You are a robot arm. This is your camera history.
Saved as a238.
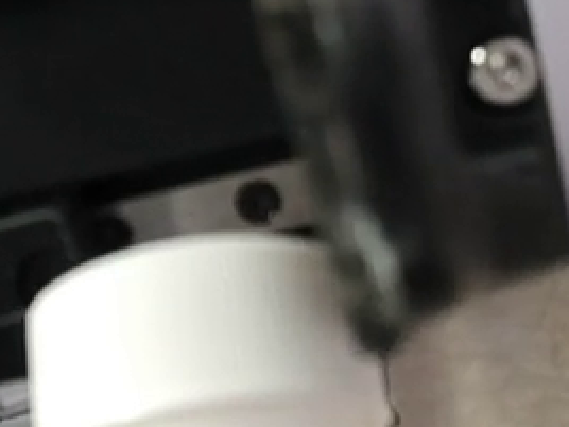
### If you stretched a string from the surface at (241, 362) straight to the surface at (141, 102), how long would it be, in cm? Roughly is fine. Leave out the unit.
5

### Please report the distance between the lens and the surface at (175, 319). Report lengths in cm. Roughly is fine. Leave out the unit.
7

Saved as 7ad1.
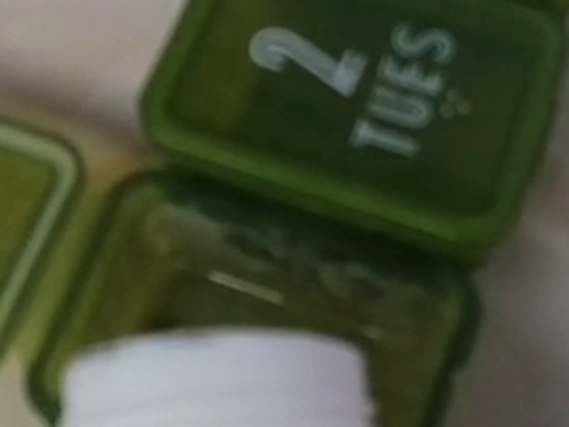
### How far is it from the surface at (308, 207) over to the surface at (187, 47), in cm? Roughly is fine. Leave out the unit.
2

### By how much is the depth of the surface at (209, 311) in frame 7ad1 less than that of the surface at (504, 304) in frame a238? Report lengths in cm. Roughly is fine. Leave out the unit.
53

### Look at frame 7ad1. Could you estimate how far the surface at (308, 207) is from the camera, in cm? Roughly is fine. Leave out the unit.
11

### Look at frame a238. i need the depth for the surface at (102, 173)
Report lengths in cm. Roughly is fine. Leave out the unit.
12

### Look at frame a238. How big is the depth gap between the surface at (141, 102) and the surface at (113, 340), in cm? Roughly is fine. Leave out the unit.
4

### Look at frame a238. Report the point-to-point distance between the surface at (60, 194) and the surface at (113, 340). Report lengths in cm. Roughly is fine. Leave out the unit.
5

